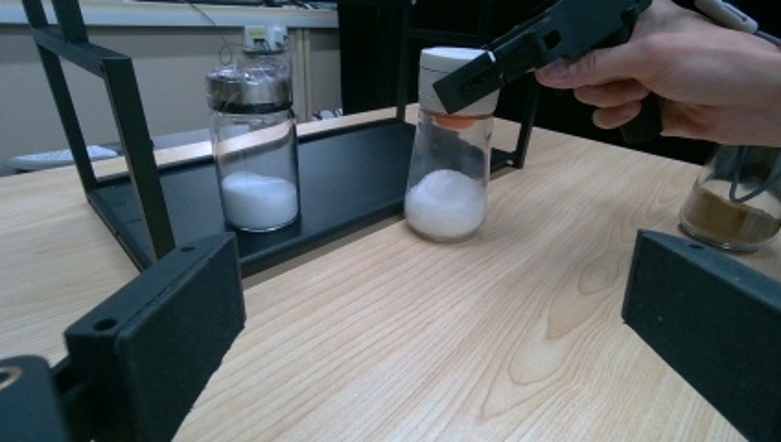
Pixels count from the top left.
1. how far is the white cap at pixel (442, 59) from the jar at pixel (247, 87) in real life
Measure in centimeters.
14.5 centimeters
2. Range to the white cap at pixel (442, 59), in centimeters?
29.7 centimeters
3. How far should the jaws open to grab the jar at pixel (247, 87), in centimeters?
6.7 centimeters
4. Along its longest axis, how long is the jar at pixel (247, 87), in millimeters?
138 millimeters
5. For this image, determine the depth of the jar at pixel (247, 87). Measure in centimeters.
29.1 centimeters
